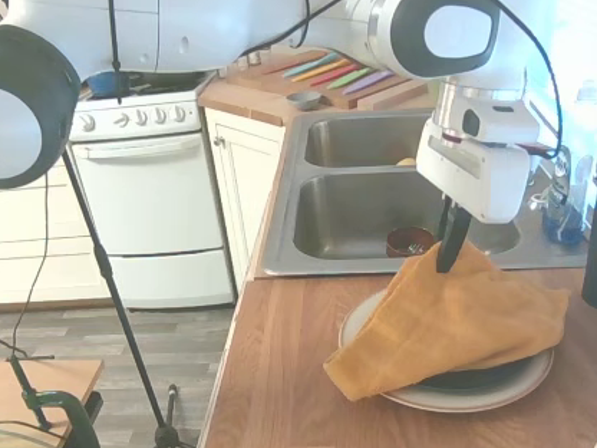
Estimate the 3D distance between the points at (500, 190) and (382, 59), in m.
0.174
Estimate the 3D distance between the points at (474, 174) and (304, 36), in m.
0.231
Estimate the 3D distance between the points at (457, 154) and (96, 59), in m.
0.390
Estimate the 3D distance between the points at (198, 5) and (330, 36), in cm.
21.4
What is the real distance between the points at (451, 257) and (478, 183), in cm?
13.0
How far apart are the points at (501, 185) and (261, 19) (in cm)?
28.7
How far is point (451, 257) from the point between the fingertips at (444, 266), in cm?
1.9
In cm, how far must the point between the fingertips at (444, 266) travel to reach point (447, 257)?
2.0
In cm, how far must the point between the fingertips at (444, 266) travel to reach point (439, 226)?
5.2
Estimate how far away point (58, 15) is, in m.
0.415
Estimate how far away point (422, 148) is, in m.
0.712
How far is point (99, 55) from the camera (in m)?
0.444
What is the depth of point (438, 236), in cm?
68.3
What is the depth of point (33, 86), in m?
0.394
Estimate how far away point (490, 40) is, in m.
0.521
